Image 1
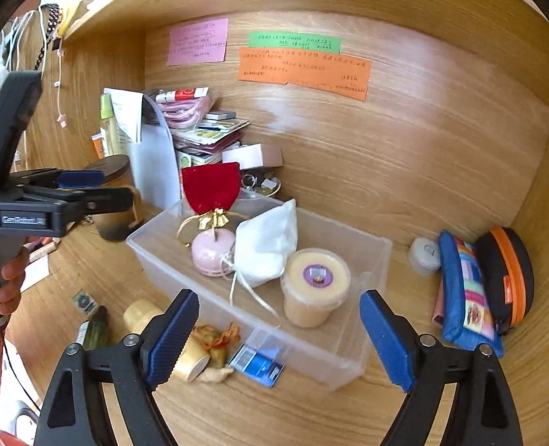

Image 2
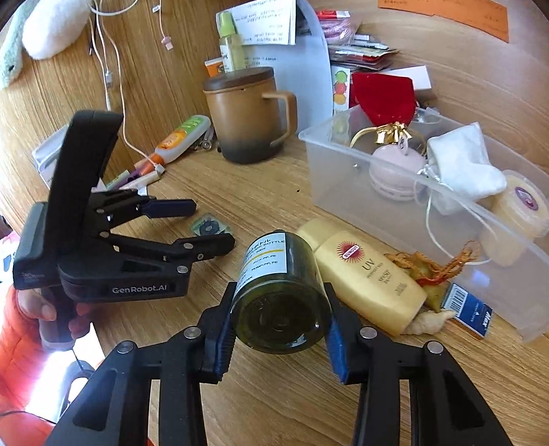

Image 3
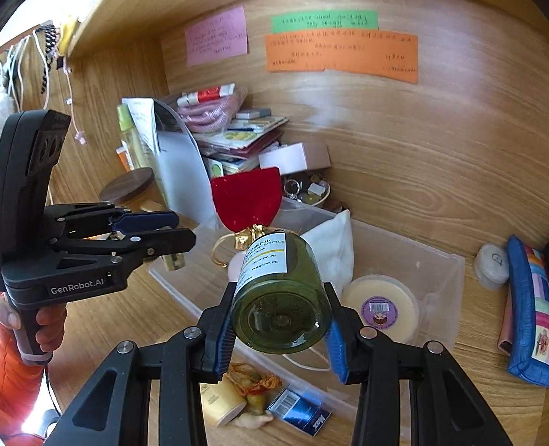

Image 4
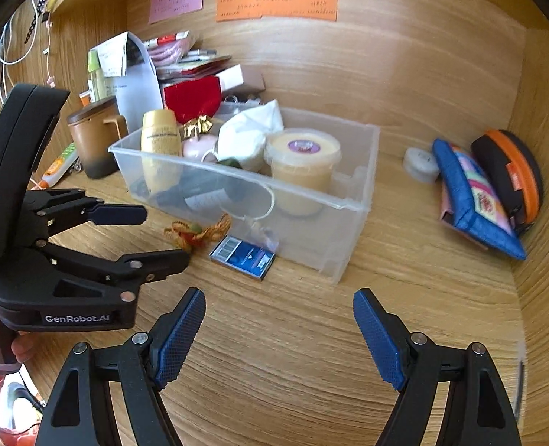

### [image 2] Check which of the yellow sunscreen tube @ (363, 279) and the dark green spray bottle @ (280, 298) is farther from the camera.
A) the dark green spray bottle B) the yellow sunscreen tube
B

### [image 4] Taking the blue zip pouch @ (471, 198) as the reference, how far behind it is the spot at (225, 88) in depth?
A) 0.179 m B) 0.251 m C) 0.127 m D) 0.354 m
C

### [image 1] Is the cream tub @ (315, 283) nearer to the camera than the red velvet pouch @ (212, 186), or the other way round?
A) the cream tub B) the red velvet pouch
A

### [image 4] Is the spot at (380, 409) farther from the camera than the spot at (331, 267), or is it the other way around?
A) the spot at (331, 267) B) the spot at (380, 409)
A

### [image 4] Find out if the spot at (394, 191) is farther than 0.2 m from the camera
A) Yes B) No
A

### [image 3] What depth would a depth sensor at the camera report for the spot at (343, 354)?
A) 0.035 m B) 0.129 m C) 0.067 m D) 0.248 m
C

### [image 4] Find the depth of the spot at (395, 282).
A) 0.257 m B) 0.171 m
B

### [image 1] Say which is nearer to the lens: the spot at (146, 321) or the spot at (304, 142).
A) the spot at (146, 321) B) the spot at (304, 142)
A

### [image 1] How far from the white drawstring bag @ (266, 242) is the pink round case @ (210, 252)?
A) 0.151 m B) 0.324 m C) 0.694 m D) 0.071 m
D

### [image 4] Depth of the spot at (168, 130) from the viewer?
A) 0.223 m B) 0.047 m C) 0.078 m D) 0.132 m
A

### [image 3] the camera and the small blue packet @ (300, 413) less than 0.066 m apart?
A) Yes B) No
B

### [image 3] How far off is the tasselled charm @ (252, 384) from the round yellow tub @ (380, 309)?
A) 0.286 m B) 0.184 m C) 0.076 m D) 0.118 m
D

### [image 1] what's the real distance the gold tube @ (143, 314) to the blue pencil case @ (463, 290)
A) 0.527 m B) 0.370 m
B

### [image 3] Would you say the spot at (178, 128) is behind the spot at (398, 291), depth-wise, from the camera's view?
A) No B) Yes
B

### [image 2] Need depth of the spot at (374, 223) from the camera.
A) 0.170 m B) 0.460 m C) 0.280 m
A

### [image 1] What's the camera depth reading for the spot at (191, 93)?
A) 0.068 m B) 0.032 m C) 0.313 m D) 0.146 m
C

